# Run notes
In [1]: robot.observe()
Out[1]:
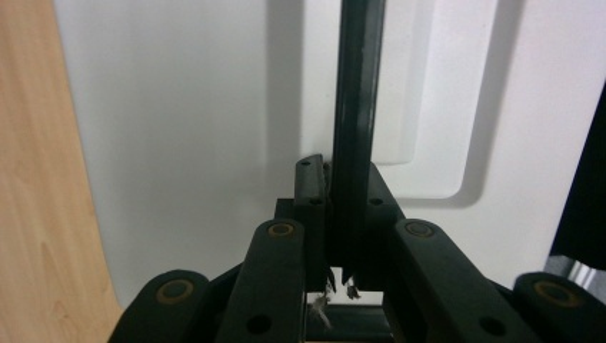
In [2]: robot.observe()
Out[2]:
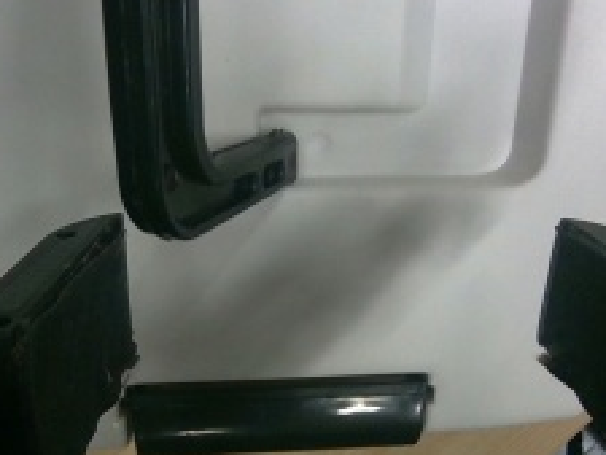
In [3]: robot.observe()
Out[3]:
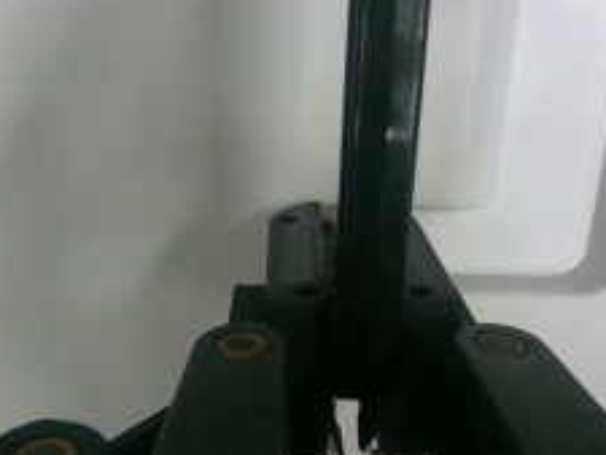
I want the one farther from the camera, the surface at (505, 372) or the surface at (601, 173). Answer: The surface at (601, 173)
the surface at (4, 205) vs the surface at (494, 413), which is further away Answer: The surface at (4, 205)
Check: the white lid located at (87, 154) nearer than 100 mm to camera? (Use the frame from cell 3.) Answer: No
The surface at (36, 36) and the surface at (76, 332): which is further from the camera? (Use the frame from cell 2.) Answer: The surface at (36, 36)
